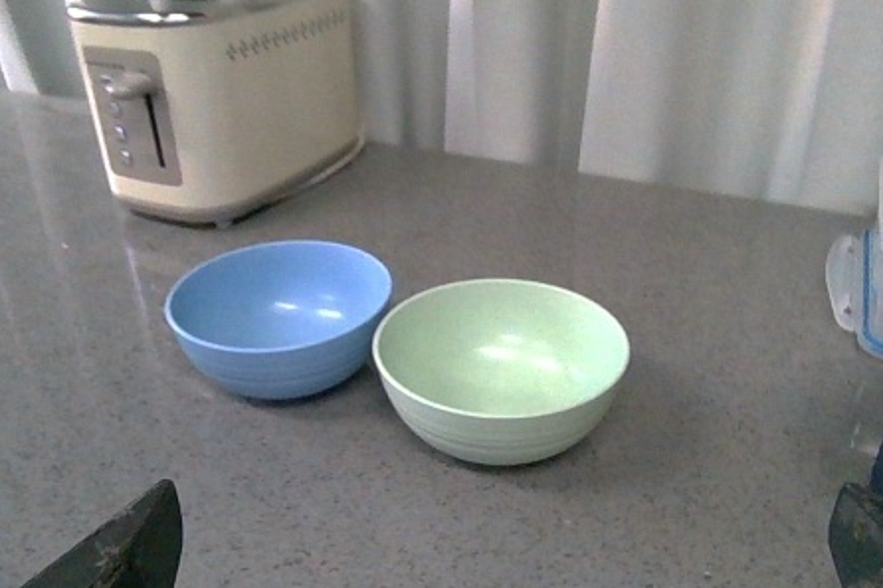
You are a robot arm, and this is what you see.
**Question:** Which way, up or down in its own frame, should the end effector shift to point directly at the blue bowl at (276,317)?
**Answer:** Down.

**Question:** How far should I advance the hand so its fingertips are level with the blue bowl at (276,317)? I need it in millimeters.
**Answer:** 388 millimeters.

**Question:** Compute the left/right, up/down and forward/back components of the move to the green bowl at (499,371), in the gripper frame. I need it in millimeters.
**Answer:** Right 34 millimeters; down 196 millimeters; forward 328 millimeters.

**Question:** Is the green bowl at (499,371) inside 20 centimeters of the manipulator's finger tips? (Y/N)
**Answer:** N.

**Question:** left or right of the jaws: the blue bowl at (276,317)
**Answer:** Left.

